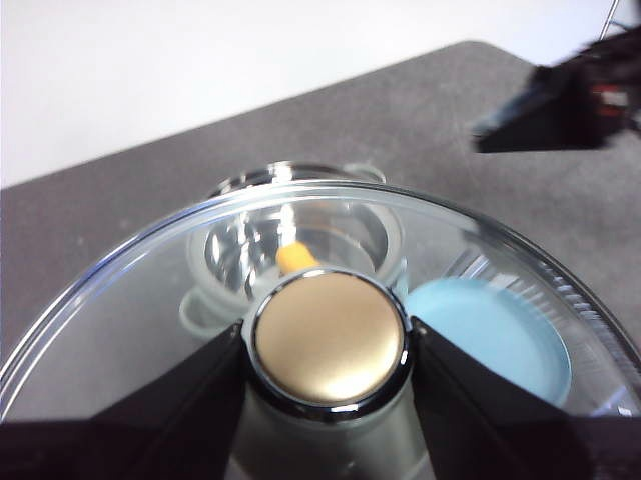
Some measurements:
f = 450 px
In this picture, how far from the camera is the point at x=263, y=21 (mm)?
838 mm

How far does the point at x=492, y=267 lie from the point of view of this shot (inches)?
7.4 in

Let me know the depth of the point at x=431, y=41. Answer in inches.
42.9 in

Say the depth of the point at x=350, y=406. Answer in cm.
9.6 cm

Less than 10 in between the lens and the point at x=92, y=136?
nope

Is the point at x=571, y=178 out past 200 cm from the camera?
nope

